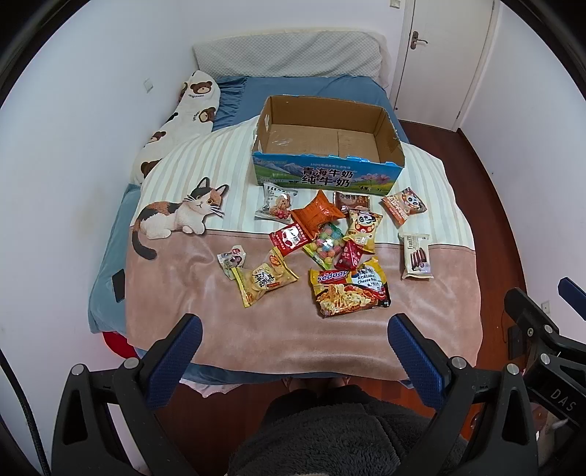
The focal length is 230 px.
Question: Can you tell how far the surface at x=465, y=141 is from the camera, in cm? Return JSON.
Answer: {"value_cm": 187.3}

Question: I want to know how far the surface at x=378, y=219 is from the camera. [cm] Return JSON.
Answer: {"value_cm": 55.4}

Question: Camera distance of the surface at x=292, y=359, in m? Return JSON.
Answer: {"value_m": 0.430}

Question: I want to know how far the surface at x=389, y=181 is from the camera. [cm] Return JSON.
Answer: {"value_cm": 52.3}

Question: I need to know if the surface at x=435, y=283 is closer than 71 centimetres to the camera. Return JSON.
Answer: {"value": true}

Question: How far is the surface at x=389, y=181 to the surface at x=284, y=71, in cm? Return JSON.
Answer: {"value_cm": 173.9}

